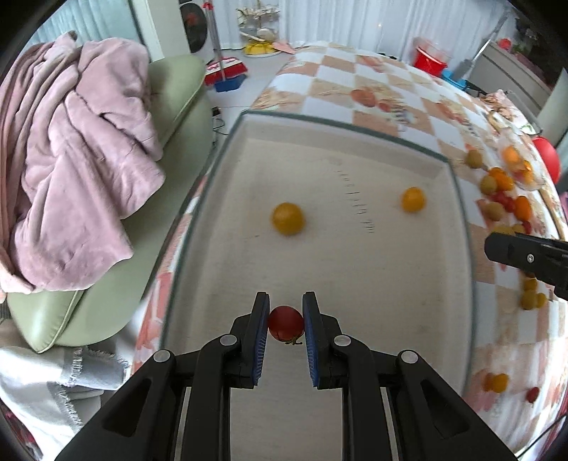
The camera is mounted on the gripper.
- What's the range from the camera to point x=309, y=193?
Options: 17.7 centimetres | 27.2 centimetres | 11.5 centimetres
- 17.7 centimetres
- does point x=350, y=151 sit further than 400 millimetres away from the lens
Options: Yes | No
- No
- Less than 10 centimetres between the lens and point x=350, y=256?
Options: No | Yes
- No
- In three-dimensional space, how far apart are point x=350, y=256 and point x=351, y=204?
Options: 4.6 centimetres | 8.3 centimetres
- 4.6 centimetres
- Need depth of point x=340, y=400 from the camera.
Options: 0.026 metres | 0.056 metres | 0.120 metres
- 0.120 metres
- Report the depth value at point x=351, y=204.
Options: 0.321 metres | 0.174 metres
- 0.174 metres
